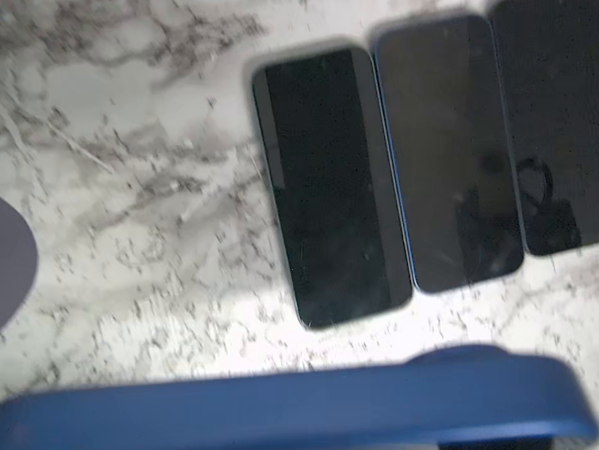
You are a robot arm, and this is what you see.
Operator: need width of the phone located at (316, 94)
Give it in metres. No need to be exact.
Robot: 0.07 m
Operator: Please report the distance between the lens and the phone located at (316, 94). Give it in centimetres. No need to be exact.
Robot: 24 cm
